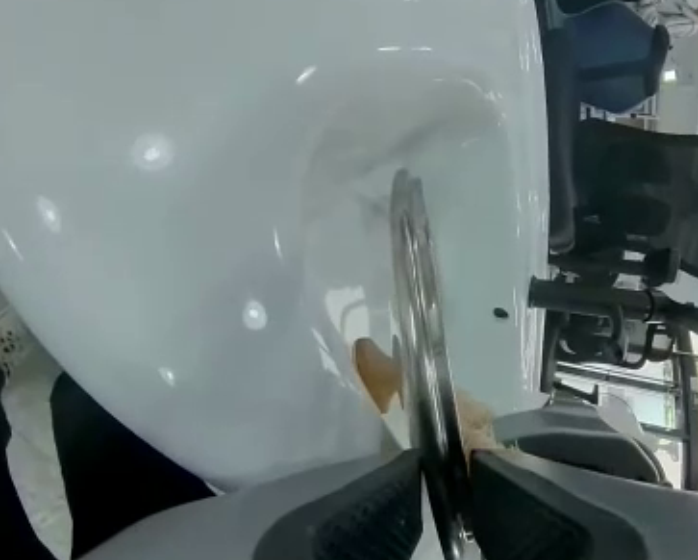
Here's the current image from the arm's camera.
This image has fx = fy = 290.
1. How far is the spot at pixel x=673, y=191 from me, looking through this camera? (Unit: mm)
534 millimeters
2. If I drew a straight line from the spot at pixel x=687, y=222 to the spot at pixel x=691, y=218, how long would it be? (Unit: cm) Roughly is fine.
2 centimeters
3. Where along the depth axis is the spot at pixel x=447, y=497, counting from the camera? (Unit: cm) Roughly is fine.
8 centimeters
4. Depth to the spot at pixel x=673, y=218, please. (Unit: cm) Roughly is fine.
54 centimeters
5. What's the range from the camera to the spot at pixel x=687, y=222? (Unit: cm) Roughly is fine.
51 centimeters
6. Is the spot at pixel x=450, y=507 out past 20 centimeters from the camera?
No
